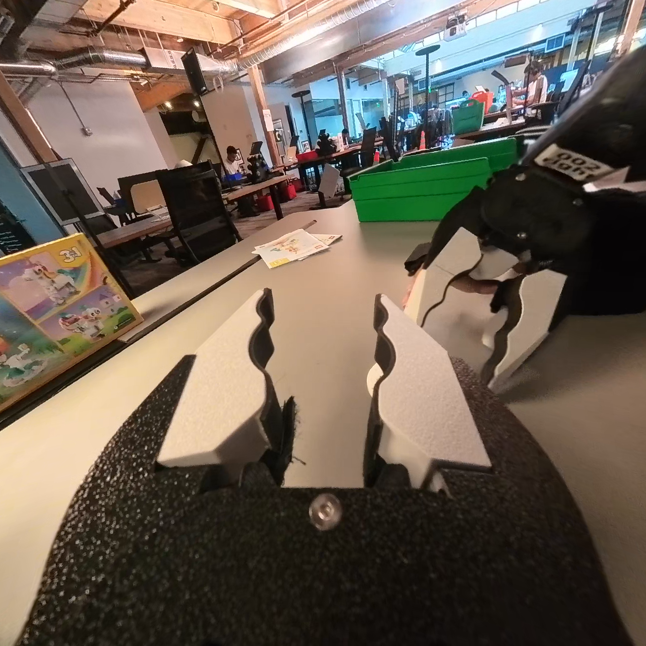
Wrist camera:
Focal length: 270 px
Question: Work out how far pixel (3, 46) is from the camera's viewpoint. Measure in millimeters.
Answer: 3232

Question: Report the depth value at pixel (13, 434). Measure in millimeters.
Answer: 269

Question: Of pixel (16, 490) and pixel (87, 80), which lies nearer to the camera?
Answer: pixel (16, 490)

Question: Do you think pixel (152, 415) or pixel (581, 485) is closer to the camera?
Answer: pixel (152, 415)

Question: For this image, determine the depth of pixel (426, 68). Measure in millimeters.
Answer: 4938

Question: Tell me how far it is between pixel (152, 415) and pixel (87, 80). Measure in millimeters.
Answer: 7708

